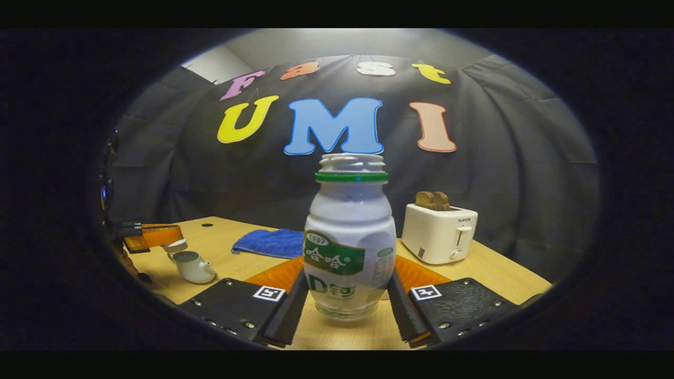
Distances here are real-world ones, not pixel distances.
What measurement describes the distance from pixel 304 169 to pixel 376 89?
0.474m

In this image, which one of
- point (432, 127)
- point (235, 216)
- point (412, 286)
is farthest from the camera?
point (235, 216)

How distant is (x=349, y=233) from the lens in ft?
0.253

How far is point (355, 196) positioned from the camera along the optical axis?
8.1 centimetres

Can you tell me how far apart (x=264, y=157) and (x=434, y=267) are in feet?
2.252

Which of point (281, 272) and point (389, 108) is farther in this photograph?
point (389, 108)

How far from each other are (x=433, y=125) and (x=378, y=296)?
63.1 centimetres

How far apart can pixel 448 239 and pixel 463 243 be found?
57 millimetres

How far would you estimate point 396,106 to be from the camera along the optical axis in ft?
1.488

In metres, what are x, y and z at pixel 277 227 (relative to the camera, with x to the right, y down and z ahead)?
(-0.235, 0.111, 0.587)

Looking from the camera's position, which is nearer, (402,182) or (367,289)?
(367,289)

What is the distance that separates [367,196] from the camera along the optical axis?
0.083 m

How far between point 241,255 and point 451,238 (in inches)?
20.24

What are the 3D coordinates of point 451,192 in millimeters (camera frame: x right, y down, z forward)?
(423, -41, 471)

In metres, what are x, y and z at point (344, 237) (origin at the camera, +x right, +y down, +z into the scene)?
(0.003, 0.020, 0.077)

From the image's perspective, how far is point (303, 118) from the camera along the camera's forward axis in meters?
0.503

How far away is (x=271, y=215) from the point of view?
582 mm

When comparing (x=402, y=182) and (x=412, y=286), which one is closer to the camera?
(x=412, y=286)

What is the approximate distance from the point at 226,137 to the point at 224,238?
0.549 metres

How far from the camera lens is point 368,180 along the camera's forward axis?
7.9 centimetres

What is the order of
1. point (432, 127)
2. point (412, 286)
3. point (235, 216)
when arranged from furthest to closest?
point (235, 216) > point (432, 127) > point (412, 286)

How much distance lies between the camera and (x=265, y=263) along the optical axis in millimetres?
325

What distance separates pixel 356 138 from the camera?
1.625ft
